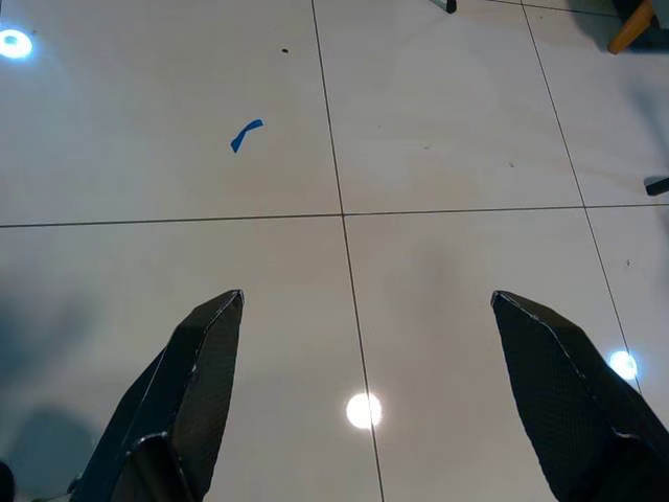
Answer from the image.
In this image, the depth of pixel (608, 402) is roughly 70 mm.
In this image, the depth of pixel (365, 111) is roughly 826 mm.
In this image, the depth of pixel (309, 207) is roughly 748 mm.
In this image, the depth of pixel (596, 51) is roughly 1089 mm.
